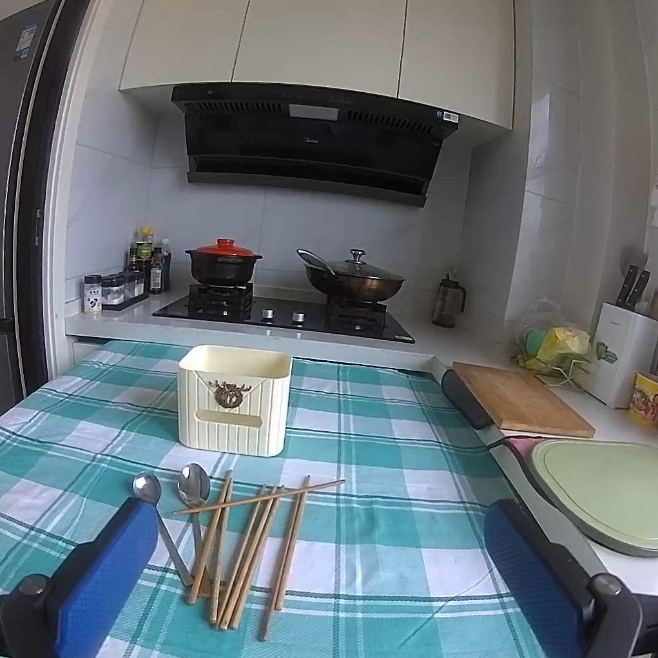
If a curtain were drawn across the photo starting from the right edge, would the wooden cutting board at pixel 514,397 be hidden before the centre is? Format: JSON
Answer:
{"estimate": "yes"}
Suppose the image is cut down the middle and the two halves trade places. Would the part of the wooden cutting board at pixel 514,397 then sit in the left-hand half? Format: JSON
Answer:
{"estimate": "yes"}
